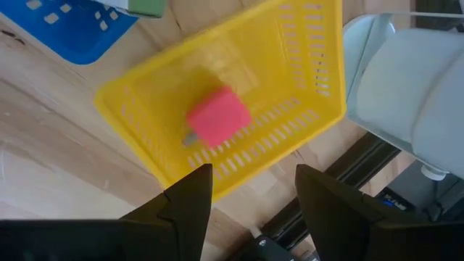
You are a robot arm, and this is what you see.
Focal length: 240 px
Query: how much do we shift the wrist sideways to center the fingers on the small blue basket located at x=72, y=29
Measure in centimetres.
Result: left by 7.4cm
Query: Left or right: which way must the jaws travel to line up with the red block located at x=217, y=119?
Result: left
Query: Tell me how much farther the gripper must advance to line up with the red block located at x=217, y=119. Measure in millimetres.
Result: 64mm
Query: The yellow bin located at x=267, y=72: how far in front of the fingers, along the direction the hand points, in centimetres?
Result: 11.9cm
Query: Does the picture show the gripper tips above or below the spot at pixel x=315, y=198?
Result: above
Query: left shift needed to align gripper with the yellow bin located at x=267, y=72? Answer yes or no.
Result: no
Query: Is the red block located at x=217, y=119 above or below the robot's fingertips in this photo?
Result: above
